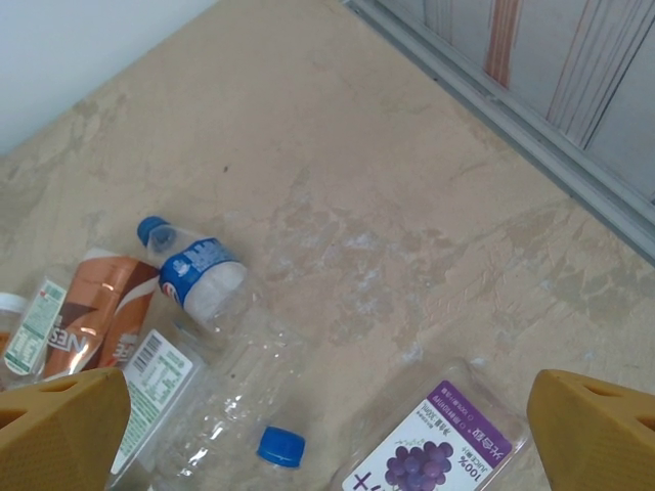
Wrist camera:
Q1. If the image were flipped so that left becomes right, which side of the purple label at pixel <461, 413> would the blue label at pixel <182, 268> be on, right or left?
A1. right

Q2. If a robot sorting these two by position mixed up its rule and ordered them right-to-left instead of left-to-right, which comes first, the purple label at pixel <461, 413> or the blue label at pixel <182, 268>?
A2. the purple label

